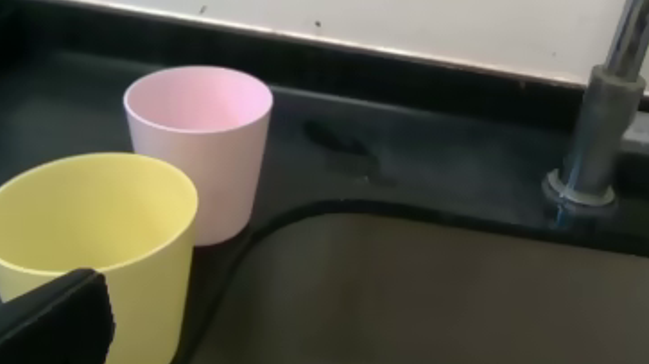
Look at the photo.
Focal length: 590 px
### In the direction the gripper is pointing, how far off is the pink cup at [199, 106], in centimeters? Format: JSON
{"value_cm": 23.2}

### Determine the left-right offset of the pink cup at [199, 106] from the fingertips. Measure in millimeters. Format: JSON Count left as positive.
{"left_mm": 118}

